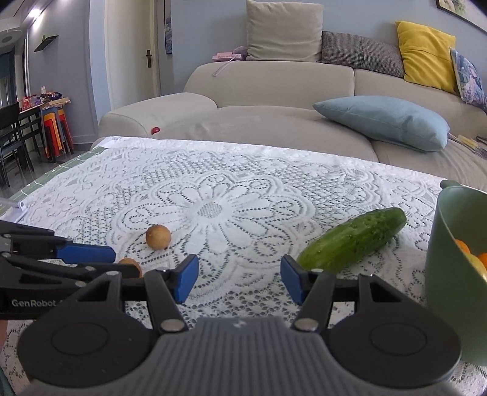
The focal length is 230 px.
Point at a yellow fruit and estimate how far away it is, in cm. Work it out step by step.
Position in the image: (158, 235)
Endpoints: (158, 224), (158, 249)
Apparent span = 249 - 224 = 25 px
True span: about 2.5 cm
Distance = focal length * true span / apparent span = 230 * 2.5 / 25 = 23.0 cm
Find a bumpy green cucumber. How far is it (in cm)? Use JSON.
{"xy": [344, 245], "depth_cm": 17.4}
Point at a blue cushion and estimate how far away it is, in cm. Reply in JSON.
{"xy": [391, 120], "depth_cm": 51.3}
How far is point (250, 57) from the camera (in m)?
1.143
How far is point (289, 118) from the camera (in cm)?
71.1
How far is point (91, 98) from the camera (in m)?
1.770
